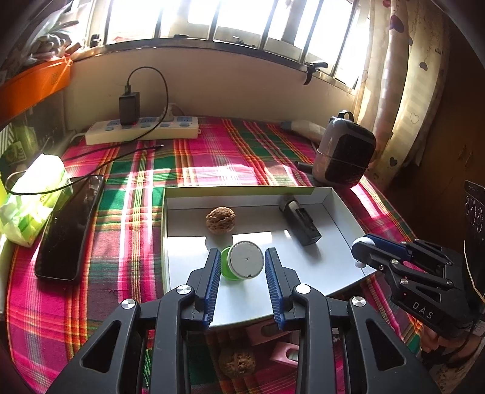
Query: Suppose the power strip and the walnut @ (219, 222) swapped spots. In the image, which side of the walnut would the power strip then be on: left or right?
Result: right
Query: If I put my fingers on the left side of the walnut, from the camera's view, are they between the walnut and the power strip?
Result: yes
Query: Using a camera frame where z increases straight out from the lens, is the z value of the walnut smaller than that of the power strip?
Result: yes
